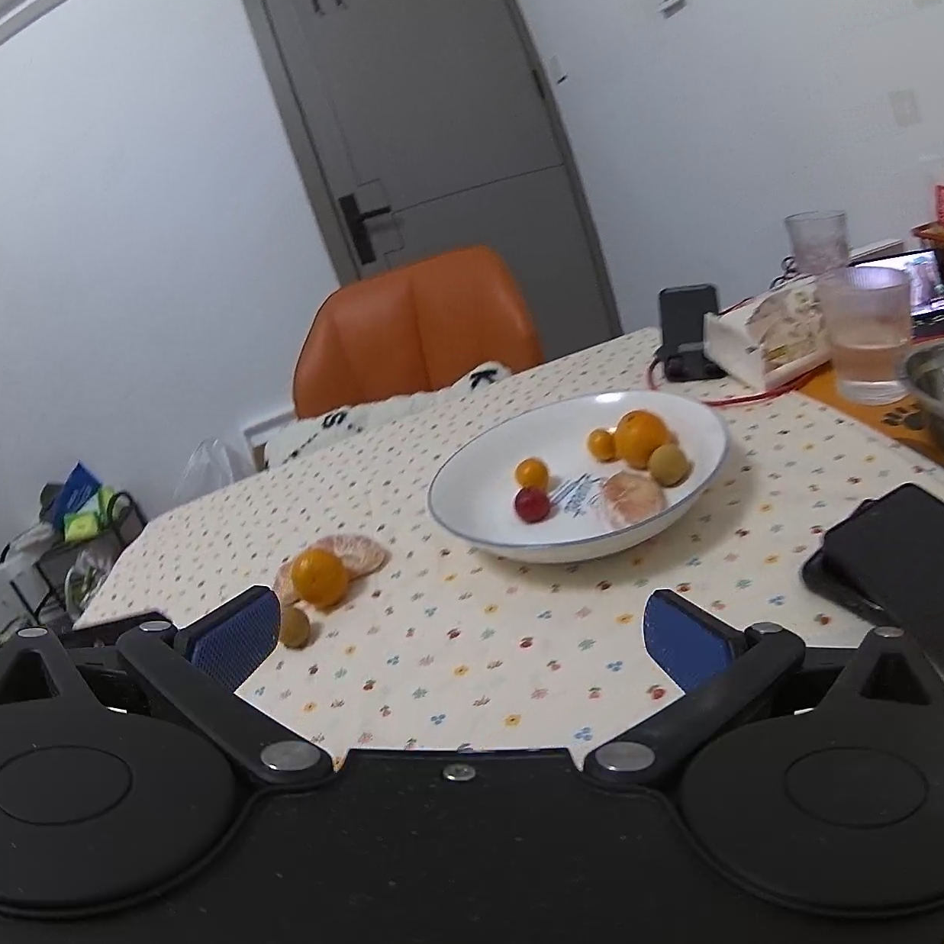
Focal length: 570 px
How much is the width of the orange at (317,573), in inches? Approximately 1.6 inches.
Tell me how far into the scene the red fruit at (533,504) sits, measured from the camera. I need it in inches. Roughly 14.6 inches.
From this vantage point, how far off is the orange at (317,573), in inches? I'd estimate 14.1 inches.
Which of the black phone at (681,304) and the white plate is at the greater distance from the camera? The black phone is more distant.
